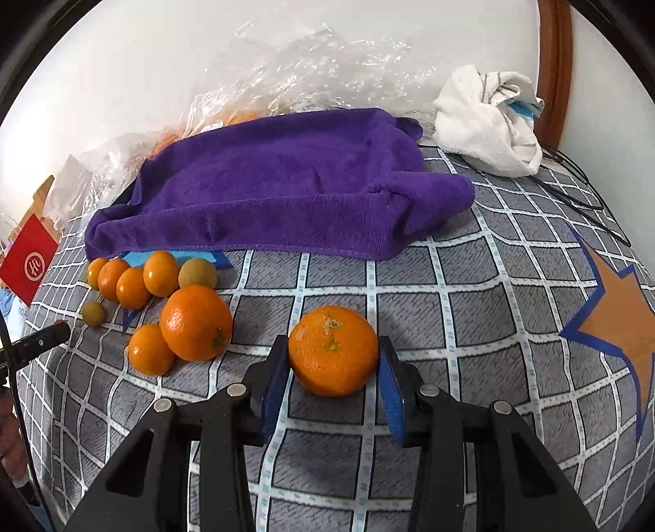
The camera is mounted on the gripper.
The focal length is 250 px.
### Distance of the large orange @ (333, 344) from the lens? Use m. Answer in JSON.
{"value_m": 0.097}

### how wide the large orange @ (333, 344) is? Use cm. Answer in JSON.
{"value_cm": 3.8}

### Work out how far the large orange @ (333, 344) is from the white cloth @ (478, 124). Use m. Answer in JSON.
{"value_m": 0.239}

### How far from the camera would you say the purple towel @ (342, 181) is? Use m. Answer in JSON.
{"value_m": 0.213}

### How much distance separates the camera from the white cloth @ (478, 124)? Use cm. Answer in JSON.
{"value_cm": 18.0}

